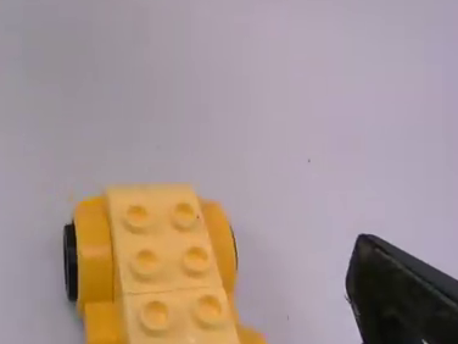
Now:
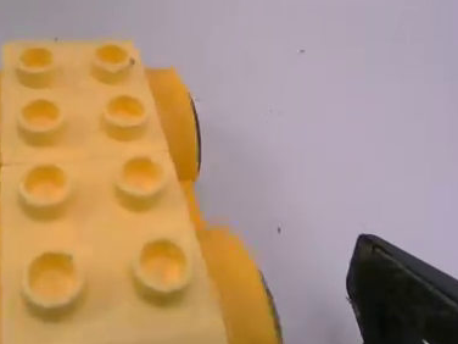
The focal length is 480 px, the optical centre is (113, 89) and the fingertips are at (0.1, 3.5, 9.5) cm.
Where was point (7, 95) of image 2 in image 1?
[120, 241]
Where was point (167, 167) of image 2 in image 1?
[223, 299]
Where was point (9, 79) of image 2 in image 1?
[120, 228]
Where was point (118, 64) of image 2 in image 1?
[189, 219]
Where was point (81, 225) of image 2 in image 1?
[177, 341]
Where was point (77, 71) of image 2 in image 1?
[163, 224]
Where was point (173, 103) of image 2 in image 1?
[221, 237]
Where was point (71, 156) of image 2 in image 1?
[166, 292]
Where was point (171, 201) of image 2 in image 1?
[227, 326]
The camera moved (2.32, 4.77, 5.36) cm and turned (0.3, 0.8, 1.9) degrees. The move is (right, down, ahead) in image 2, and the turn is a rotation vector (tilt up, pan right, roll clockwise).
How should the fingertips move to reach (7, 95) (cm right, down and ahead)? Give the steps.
Match in image 1: (120, 241)
Lens distortion: small
With the camera's turn undone = (120, 241) rotated by (-0.3, -0.8, -1.9) degrees = (118, 244)
Parallax in y = 244 - 95 = 149 px
Pixels from centre = 244 - 89 = 155 px
Depth = (focal length * move down - pixels from centre * move ahead) / parallax = (480 * 4.77 - 155 * 5.36) / 149 = (2289.6 - 830.8) / 149 = 1458.8 / 149 = 9.8 cm
Right of the camera = (x - centre x) * depth / focal length = (7 - 113) * 9.8 / 480 = -2.2 cm
Down from the camera = (y - centre y) * depth / focal length = (95 - 89) * 9.8 / 480 = 0.1 cm
Offset = (right, down, depth) - fingertips = (-2.2, 0.1, 9.8) - (0.1, 3.5, 9.5) = (-2.3, -3.4, 0.3) cm
Between the fingers? no
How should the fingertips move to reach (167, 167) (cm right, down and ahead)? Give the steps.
Match in image 1: (223, 299)
Lens distortion: small
With the camera's turn undone = (223, 299) rotated by (-0.3, -0.8, -1.9) degrees = (223, 298)
Parallax in y = 298 - 167 = 131 px
Pixels from centre = 298 - 89 = 209 px
Depth = (focal length * move down - pixels from centre * move ahead) / parallax = (480 * 4.77 - 209 * 5.36) / 131 = (2289.6 - 1120.24) / 131 = 1169.36 / 131 = 8.9 cm
Right of the camera = (x - centre x) * depth / focal length = (167 - 113) * 8.9 / 480 = 1.0 cm
Down from the camera = (y - centre y) * depth / focal length = (167 - 89) * 8.9 / 480 = 1.4 cm
Offset = (right, down, depth) - fingertips = (1.0, 1.4, 8.9) - (0.1, 3.5, 9.5) = (0.9, -2.1, -0.6) cm
Between the fingers? no
